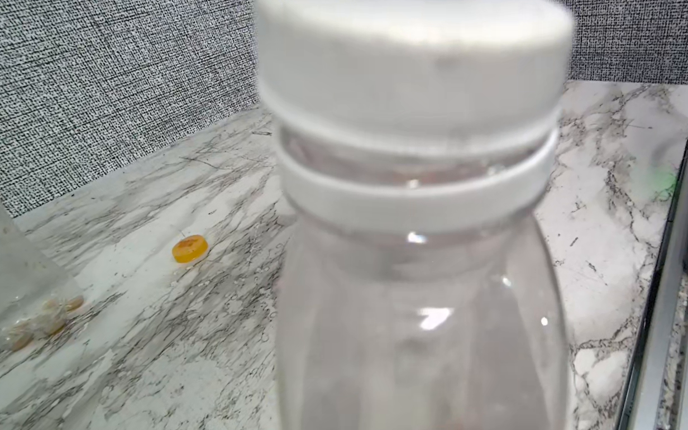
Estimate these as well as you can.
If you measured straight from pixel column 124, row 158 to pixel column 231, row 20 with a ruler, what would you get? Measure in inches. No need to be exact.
Roughly 12 in.

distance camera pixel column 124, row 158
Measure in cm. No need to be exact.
Approximately 69 cm.

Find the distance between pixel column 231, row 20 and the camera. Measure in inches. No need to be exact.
About 30 in from the camera.

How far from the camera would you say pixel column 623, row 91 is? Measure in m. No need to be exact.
Roughly 0.44 m.

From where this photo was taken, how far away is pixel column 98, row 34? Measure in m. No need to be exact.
Pixel column 98, row 34 sits about 0.64 m away.

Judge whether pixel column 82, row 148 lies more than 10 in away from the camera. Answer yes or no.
Yes.

